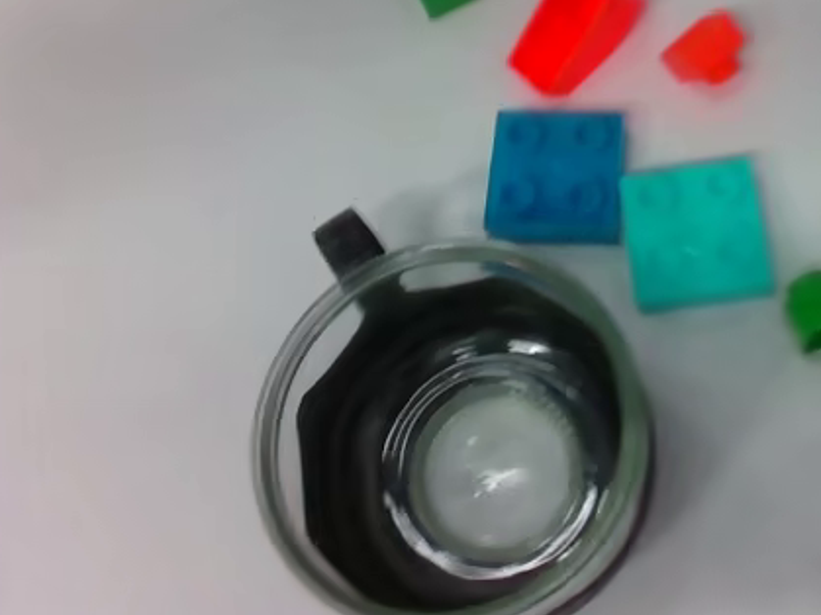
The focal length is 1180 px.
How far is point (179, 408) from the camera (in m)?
0.284
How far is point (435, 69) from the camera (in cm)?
31.2
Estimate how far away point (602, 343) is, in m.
0.236
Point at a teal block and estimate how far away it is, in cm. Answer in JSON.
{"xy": [694, 224], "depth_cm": 27.2}
